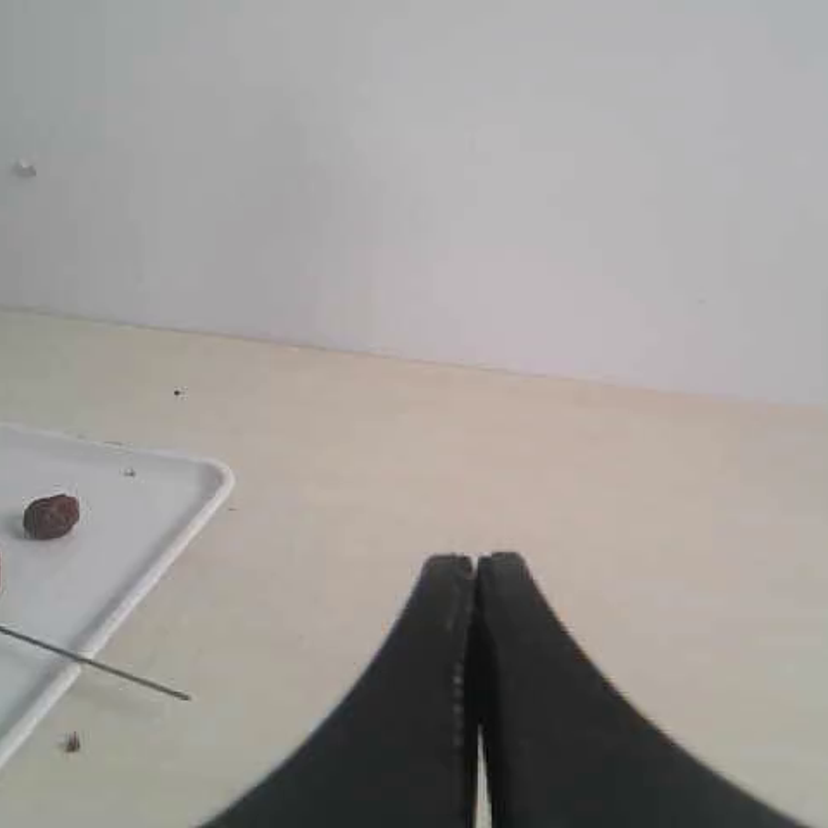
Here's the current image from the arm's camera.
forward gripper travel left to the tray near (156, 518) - 31.9 centimeters.
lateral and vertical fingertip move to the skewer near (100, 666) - 15.7 centimeters left, 17.5 centimeters down.
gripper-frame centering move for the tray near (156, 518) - 16.7 centimeters left, 16.4 centimeters down.
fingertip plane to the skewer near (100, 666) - 20.9 centimeters.
